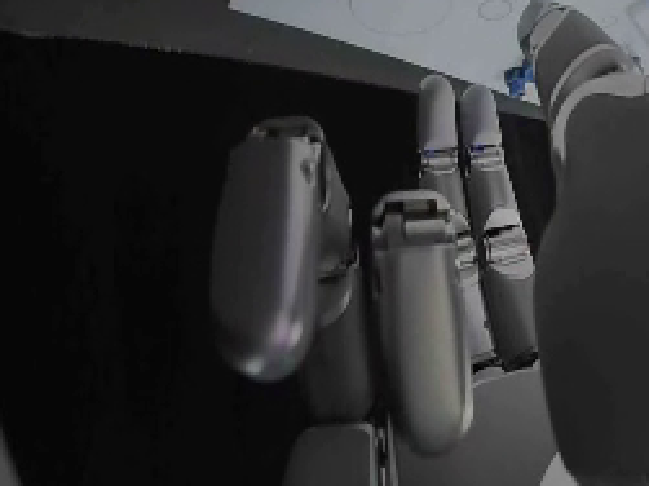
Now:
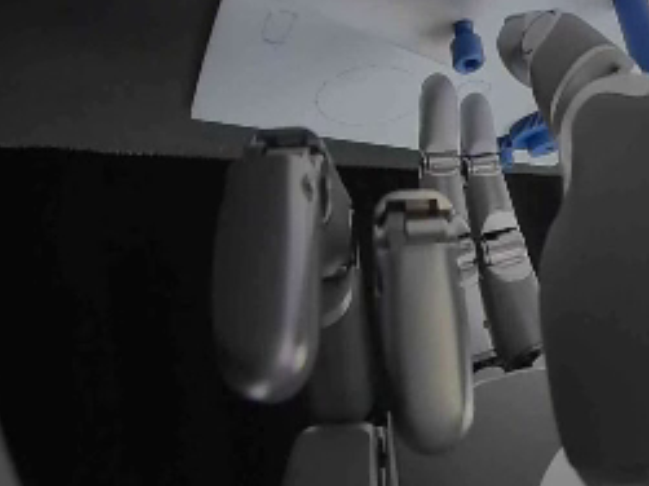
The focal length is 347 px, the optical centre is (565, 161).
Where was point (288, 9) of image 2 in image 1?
out of view
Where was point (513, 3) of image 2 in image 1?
out of view
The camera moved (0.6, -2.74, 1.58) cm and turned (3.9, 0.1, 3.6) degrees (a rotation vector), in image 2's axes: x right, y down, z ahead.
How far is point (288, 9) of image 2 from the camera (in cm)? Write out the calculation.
In image 1: out of view, so can't triangulate
Estimated depth ~ 10.2 cm
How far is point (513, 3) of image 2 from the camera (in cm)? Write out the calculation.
In image 1: out of view, so can't triangulate
Estimated depth ~ 13.5 cm
